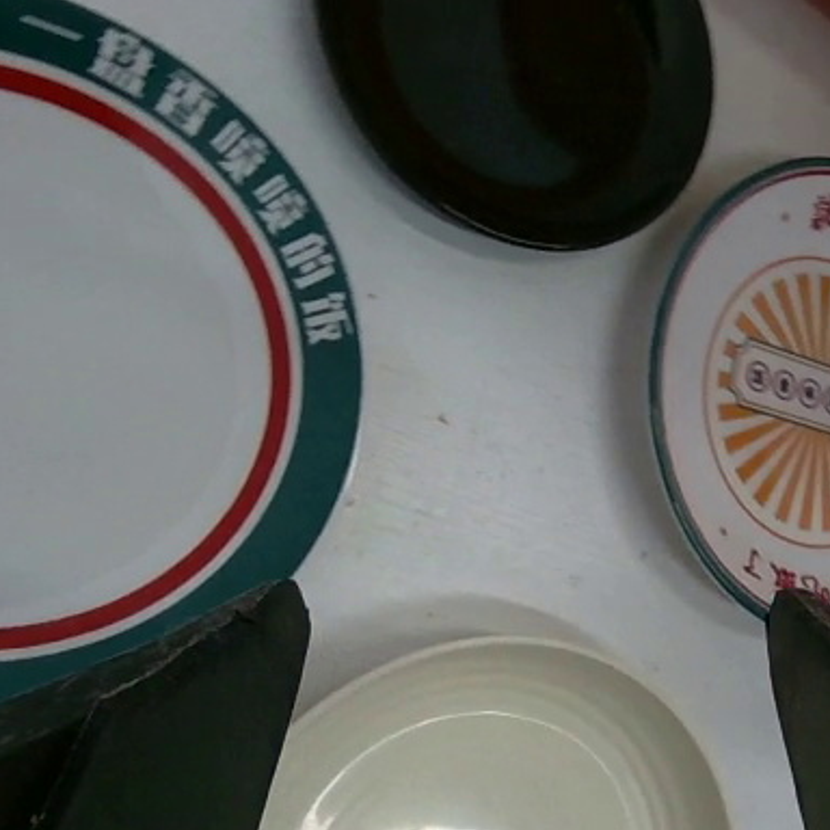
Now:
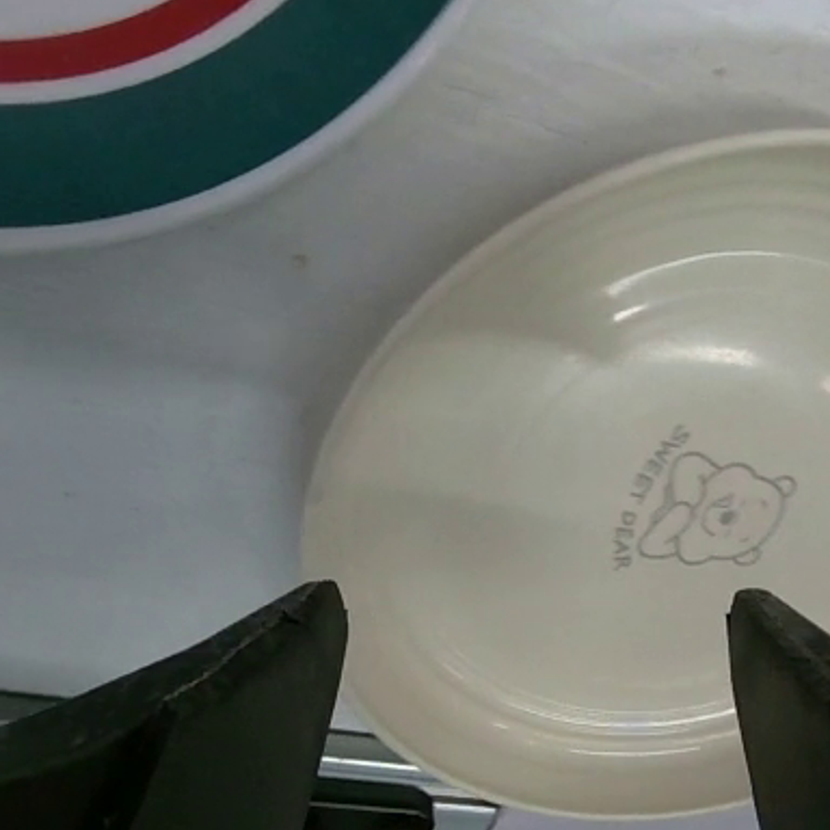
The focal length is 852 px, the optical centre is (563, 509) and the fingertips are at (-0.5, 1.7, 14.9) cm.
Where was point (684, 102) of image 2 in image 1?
[410, 631]
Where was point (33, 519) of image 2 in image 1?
out of view
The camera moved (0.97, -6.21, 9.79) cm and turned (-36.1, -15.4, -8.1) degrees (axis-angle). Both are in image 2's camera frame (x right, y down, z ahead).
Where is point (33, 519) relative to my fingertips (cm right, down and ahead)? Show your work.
Same point in image 1: out of view, so can't triangulate
Estimated depth ≈ 19.5 cm
Right of the camera ≈ -12.3 cm
Down from the camera ≈ 0.2 cm
Offset = (right, down, depth) - fingertips = (-12.3, 0.2, 19.5) - (-0.5, 1.7, 14.9) = (-11.8, -1.5, 4.6) cm
Between the fingers? no
